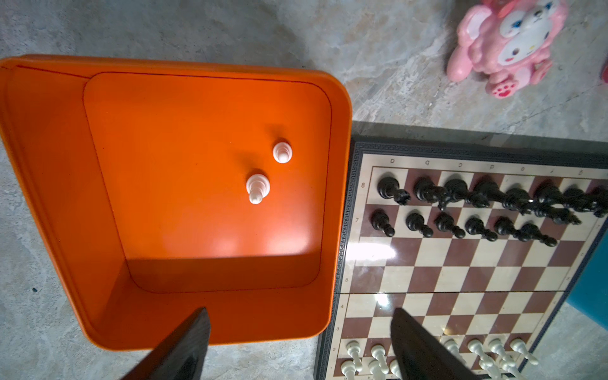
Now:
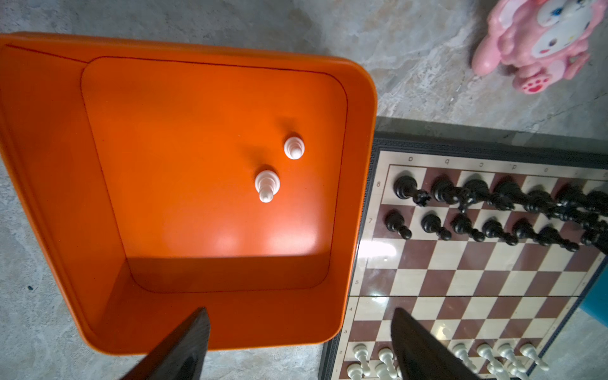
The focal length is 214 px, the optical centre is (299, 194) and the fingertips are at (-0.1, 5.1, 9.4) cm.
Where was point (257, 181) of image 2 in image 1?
[248, 184]
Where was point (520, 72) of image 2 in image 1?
[491, 78]
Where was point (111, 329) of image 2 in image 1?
[112, 328]
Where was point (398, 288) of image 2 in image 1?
[387, 285]
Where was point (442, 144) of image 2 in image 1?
[421, 146]
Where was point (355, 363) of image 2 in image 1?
[348, 359]
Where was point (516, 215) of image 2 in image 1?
[497, 212]
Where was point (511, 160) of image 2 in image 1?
[488, 160]
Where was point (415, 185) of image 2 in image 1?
[397, 185]
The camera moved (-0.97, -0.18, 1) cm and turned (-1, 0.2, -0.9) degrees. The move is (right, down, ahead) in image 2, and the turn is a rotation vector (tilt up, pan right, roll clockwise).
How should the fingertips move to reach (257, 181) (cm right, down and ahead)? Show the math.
In image 1: (248, 184)
Lens distortion: small
Without the rotation = (248, 184) rotated by (1, -0.2, 0.9) degrees = (247, 179)
Parallax in x = 247 − 257 = -10 px
Pixels from centre = 247 − 299 = -52 px
Depth = (focal length × move right − pixels from centre × move ahead) ÷ parallax = (214 × (-0.97) − (-52) × 1) ÷ (-10) = (-207.58 − (-52)) ÷ (-10) = -155.58 ÷ (-10) = 15.6 cm
Right of the camera = (x − centre x) × depth ÷ focal length = (257 − 299) × 15.6 ÷ 214 = -3.1 cm
Down from the camera = (y − centre y) × depth ÷ focal length = (181 − 194) × 15.6 ÷ 214 = -0.9 cm
From the fingertips = (right, down, depth) − fingertips = (-3.1, -0.9, 15.6) − (-0.1, 5.1, 9.4) = (-3.0, -6.0, 6.2) cm
Is that point where the fingertips would close? no
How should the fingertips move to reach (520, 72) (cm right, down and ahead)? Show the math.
In image 1: (491, 78)
Lens distortion: small
Without the rotation = (491, 78) rotated by (1, -0.2, 0.9) degrees = (493, 77)
Parallax in x = 493 − 520 = -27 px
Pixels from centre = 493 − 299 = 194 px
Depth = (focal length × move right − pixels from centre × move ahead) ÷ parallax = (214 × (-0.97) − 194 × 1) ÷ (-27) = (-207.58 − 194) ÷ (-27) = -401.58 ÷ (-27) = 14.9 cm
Right of the camera ≈ 15.4 cm
Down from the camera ≈ -8.0 cm
From the fingertips = (right, down, depth) − fingertips = (15.4, -8.0, 14.9) − (-0.1, 5.1, 9.4) = (15.5, -13.1, 5.5) cm
Is that point where the fingertips would close? no
